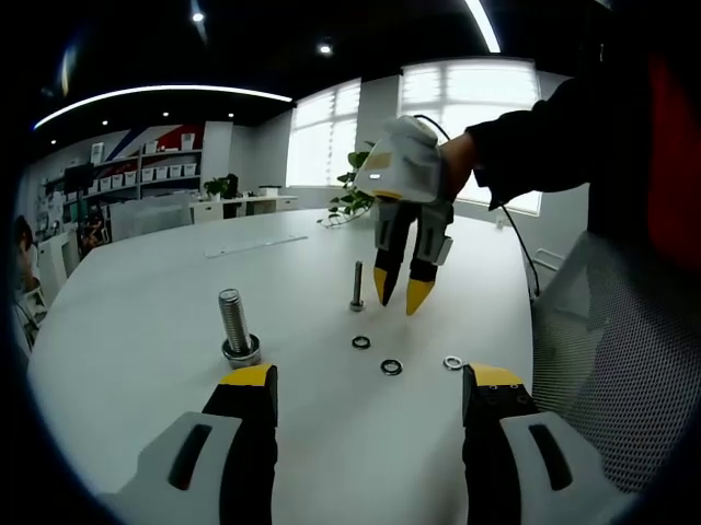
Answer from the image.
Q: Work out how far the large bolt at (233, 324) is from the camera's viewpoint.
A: Approximately 156 millimeters.
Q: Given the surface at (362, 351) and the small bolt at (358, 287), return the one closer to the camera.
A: The surface at (362, 351).
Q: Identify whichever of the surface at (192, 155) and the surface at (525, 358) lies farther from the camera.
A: The surface at (192, 155).
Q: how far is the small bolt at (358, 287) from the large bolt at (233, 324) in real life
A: Approximately 154 millimeters.
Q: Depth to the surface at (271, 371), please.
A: Approximately 99 millimeters.
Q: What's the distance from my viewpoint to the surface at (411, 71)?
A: Approximately 2220 millimeters.
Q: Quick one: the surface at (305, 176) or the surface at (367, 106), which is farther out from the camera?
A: The surface at (305, 176).
